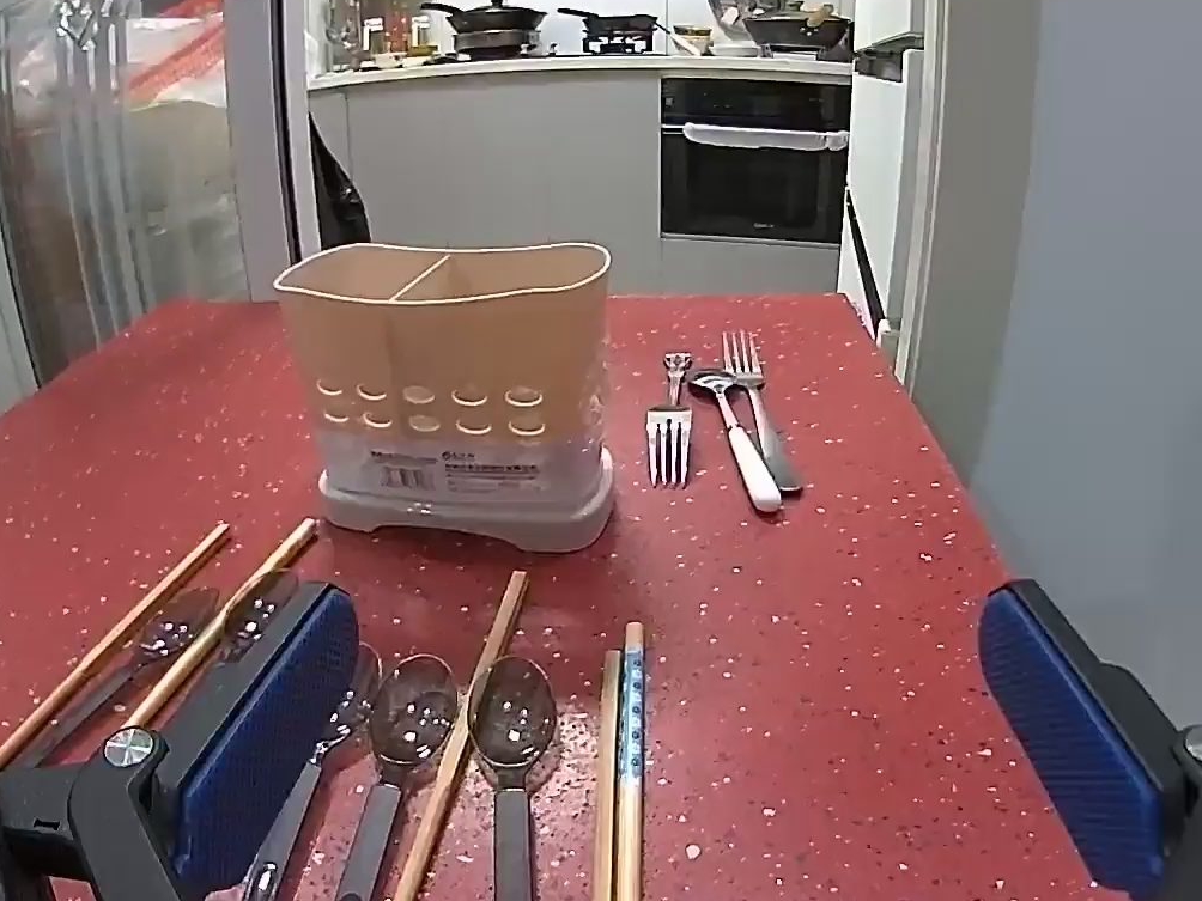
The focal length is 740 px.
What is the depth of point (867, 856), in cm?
19.8
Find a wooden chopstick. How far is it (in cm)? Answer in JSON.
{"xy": [195, 558], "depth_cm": 31.9}
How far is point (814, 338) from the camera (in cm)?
60.9
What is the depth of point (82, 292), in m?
0.86
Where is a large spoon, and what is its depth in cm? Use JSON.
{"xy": [515, 720], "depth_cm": 24.8}
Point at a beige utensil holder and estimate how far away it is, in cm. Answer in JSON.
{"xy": [455, 369], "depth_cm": 31.2}
